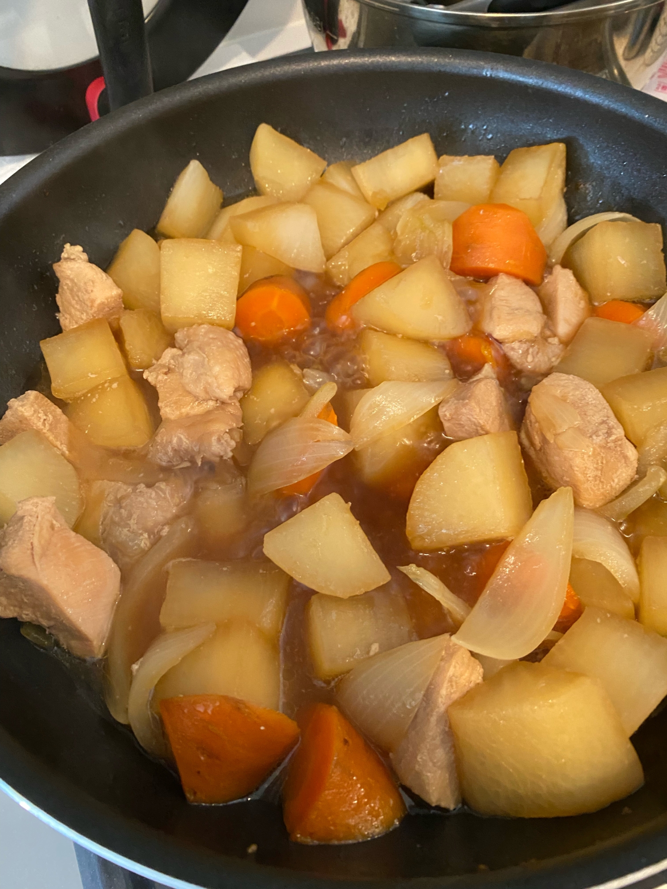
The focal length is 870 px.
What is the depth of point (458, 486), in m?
0.248
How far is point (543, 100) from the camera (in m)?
0.306
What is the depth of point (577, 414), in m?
0.255
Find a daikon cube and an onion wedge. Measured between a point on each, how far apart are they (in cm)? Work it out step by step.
Daikon cube: pixel (541, 745), depth ≈ 20.1 cm
Onion wedge: pixel (524, 586), depth ≈ 22.7 cm
Difference across the image ≈ 3.3 cm
Depth difference = 22.7 − 20.1 = 2.6 cm
Total distance = √(difference across the image² + depth difference²) = √(3.3² + 2.6²) = 4.2 cm
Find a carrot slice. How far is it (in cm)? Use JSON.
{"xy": [338, 784], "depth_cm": 20.6}
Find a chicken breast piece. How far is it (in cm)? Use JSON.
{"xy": [435, 731], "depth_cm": 21.5}
